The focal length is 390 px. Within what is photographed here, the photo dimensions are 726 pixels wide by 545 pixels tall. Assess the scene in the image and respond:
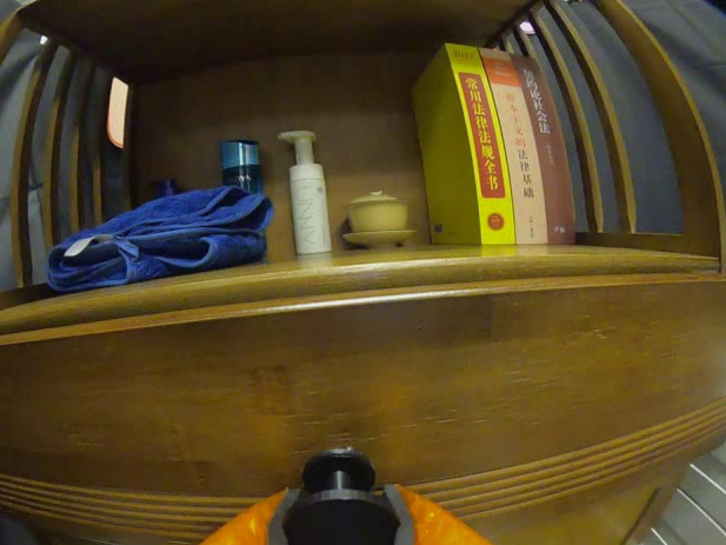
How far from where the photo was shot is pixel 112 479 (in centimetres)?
12.1

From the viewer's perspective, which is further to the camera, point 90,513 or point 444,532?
point 90,513

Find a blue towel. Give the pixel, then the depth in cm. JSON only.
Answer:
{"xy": [160, 237], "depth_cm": 24.8}

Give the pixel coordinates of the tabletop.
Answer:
[332, 276]

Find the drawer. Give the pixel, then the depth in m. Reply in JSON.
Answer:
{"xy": [332, 390], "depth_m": 0.129}

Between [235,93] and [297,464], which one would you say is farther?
[235,93]

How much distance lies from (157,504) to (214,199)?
283mm

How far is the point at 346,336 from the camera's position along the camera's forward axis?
0.128 metres

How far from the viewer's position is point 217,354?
12.4 cm

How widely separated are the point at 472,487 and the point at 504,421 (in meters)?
0.038

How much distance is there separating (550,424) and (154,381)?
16.4 centimetres

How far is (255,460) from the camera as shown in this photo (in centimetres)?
12.7

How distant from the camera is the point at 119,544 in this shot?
121 millimetres

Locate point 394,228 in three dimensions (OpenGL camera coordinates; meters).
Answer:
(0.038, 0.061, -0.464)

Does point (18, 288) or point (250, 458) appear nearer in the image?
point (250, 458)

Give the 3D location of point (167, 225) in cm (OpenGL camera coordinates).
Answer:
(-14.7, 4.7, -26.8)

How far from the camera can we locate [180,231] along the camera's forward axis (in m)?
0.253

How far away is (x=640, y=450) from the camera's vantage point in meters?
0.151

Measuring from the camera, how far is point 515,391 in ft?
0.451

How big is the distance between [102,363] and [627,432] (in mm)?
248
